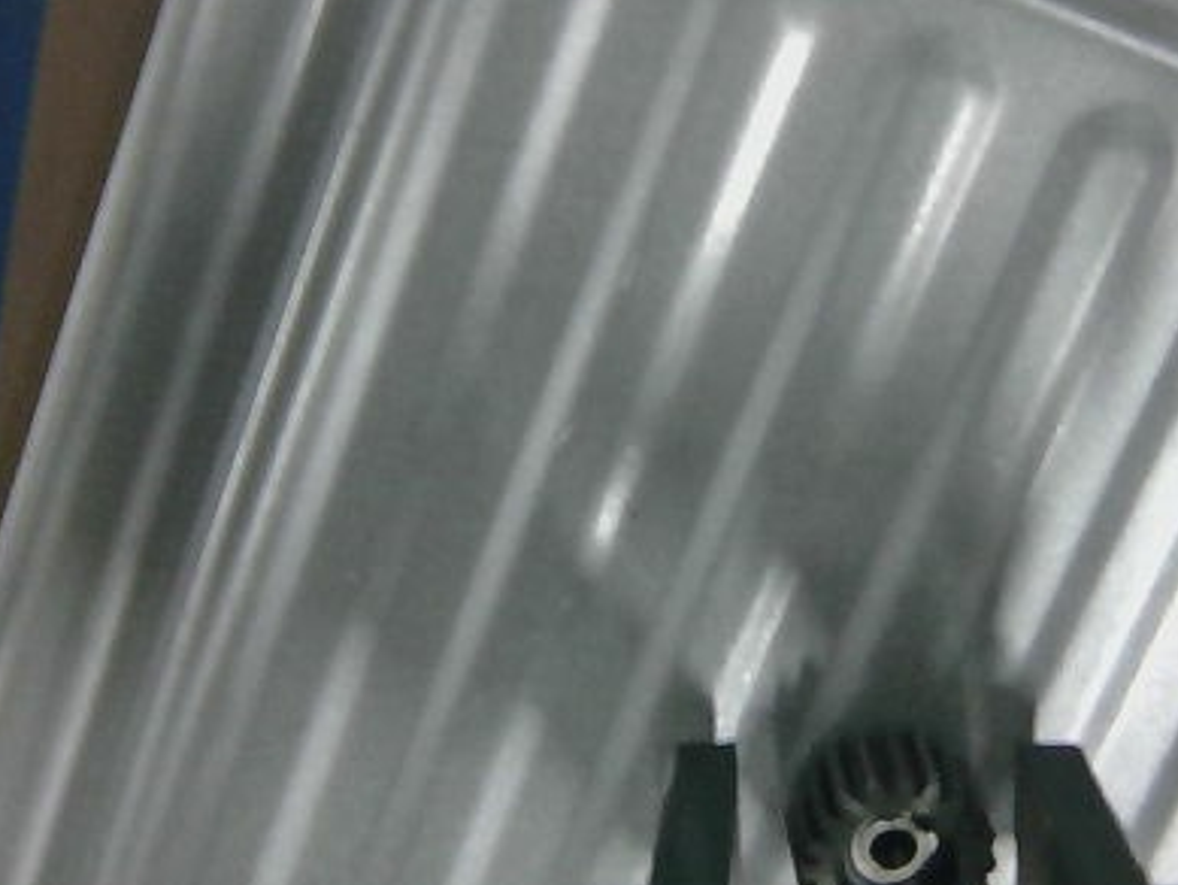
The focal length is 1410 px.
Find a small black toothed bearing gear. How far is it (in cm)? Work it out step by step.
Position in the image: (891, 838)
Edge pixels: (791, 839), (991, 839)
Apparent size = 991 - 791 = 200 px
Physical size: about 2.1 cm
Depth = focal length * physical size / apparent size = 1410 * 2.1 / 200 = 14.8 cm
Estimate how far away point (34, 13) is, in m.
0.139
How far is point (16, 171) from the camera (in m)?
0.142
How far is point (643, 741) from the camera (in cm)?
15.7
